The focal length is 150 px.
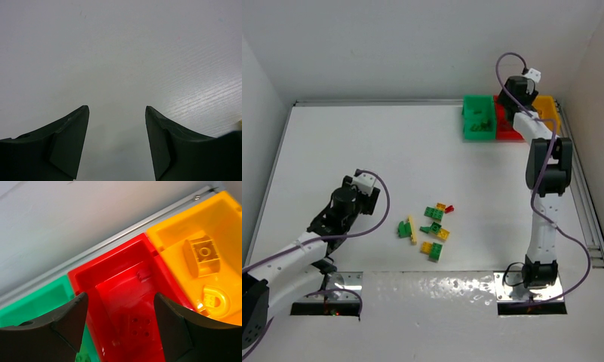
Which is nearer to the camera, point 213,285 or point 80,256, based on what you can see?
point 213,285

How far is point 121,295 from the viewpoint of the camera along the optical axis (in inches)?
10.01

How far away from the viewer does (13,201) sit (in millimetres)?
181

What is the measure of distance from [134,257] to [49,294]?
13.5cm

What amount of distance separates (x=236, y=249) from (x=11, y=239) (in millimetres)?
334

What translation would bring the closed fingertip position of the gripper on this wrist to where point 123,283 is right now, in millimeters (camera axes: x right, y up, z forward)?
(3, 4, 111)

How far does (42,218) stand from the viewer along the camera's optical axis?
21.9 cm

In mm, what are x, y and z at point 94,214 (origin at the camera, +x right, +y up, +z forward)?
(-49, 101, 257)

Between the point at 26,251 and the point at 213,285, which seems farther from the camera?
the point at 26,251

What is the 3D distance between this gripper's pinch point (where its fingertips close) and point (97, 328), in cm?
5.9

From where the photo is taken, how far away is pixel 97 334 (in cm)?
17.2

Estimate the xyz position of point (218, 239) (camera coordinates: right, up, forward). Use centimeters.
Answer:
(15.2, 5.4, 23.5)

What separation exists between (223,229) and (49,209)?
25.5 centimetres

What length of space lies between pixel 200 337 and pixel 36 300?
0.695ft

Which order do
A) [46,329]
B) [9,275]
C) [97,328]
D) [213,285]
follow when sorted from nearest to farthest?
[46,329]
[97,328]
[213,285]
[9,275]

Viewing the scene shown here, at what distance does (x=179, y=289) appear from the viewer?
0.169 meters

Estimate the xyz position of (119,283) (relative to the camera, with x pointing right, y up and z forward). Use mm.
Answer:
(-6, -19, 260)

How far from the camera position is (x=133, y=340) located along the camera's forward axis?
0.678 feet

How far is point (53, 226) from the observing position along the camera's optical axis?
0.240m

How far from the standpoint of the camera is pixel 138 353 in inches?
8.43

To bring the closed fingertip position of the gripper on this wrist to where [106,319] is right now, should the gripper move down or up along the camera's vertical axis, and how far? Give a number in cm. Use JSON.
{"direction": "down", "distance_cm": 4.9}

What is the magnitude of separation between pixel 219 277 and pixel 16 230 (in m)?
0.319

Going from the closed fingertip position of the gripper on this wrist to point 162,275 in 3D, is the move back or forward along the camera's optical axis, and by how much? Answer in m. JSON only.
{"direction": "forward", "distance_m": 0.032}

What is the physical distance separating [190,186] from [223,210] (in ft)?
0.445

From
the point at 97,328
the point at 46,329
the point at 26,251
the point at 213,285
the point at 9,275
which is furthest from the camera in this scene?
the point at 9,275

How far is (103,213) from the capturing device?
26.5 centimetres

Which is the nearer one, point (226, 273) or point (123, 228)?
point (226, 273)
